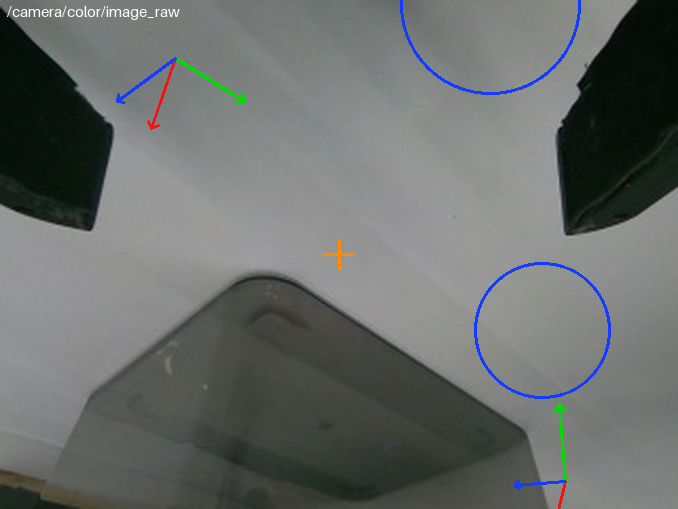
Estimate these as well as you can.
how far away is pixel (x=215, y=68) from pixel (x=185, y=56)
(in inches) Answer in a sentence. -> It's about 0.3in.
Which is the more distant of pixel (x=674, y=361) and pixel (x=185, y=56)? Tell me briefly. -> Probably pixel (x=674, y=361).
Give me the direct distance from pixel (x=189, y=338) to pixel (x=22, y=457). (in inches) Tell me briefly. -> Around 7.8in, point to point.
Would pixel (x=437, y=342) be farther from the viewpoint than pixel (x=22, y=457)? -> No
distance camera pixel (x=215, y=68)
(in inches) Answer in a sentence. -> Pixel (x=215, y=68) sits about 5.3in away.
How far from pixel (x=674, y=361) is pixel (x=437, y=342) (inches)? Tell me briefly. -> About 5.3in apart.
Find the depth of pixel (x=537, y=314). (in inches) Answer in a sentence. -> It's roughly 8.1in from the lens.
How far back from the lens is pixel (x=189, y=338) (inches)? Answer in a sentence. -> I'd say 8.0in.
